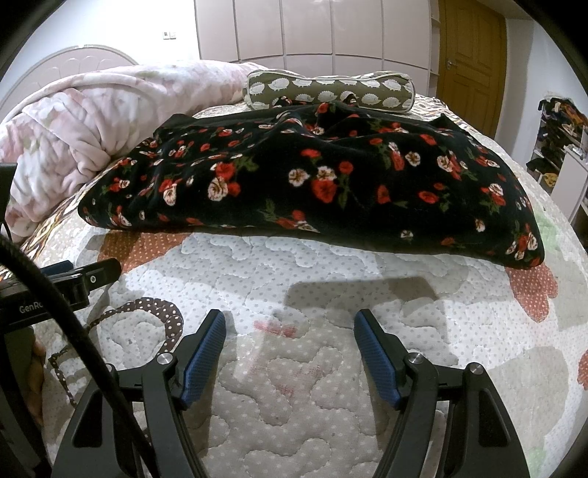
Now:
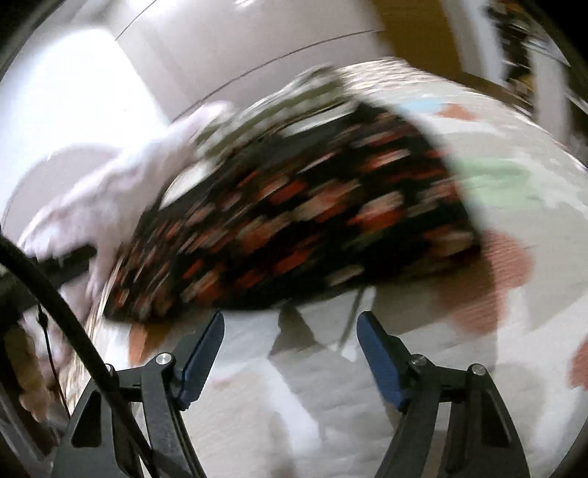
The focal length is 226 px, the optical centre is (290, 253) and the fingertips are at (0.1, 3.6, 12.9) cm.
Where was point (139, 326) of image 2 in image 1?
[116, 233]
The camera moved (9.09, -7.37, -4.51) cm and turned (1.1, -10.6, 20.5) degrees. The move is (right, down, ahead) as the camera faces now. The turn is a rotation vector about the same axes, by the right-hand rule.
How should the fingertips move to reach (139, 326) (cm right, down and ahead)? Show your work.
In image 1: (116, 233)
Lens distortion: too large to triangulate
Depth: about 26.0 cm
Right of the camera: about -21.8 cm
Down from the camera: about 10.6 cm
Offset = (right, down, depth) - fingertips = (-21.8, 10.6, 26.0) - (0.1, 3.6, 12.9) = (-21.9, 7.0, 13.1) cm
Between the fingers? no
